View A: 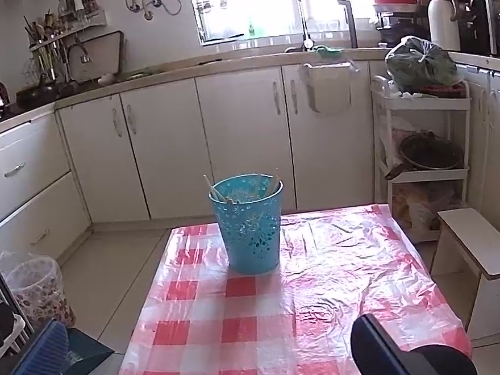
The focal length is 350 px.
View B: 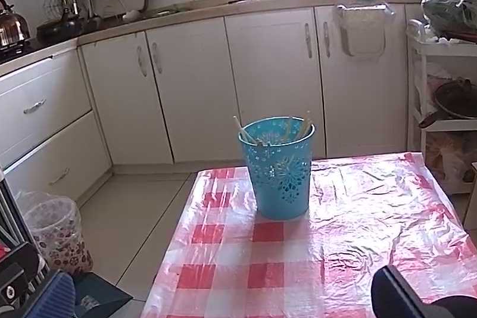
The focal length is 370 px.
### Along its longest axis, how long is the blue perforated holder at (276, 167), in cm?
20.0 centimetres

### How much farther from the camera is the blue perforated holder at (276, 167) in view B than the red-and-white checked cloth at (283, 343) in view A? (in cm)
12.5 centimetres

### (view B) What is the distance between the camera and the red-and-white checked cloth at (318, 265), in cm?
54.0 centimetres

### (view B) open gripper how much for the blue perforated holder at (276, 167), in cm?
11.4 centimetres

